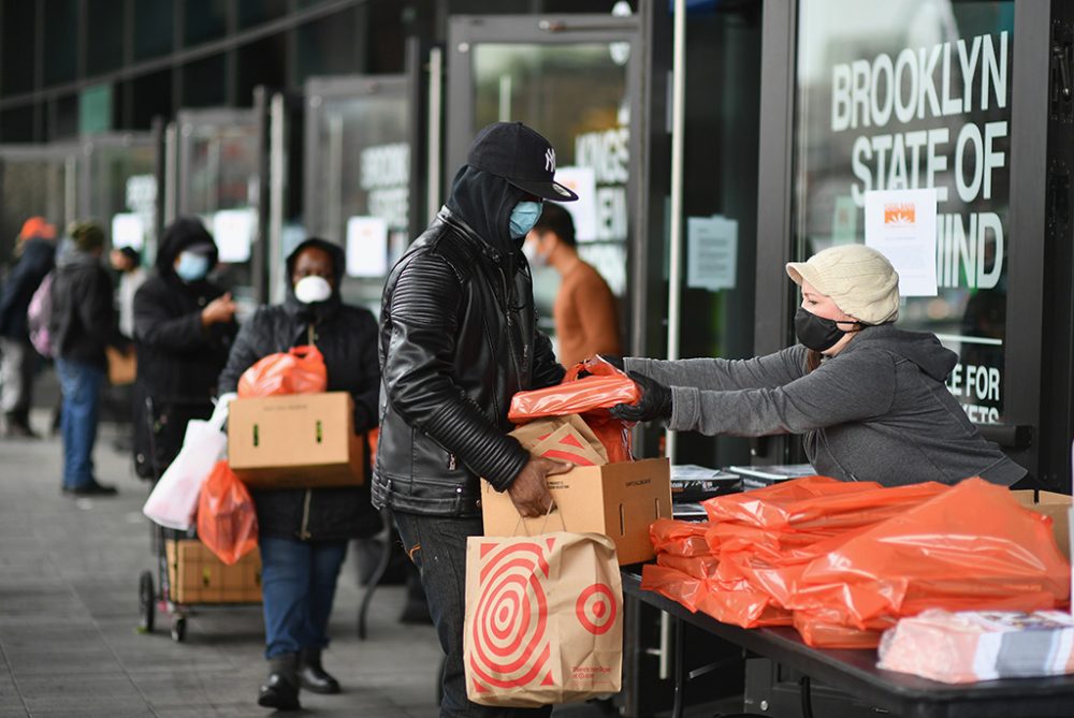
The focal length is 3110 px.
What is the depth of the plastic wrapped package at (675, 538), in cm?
728.1
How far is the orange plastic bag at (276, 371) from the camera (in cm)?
1132.0
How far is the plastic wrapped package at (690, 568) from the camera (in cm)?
710.5
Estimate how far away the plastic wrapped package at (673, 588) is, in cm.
712.5
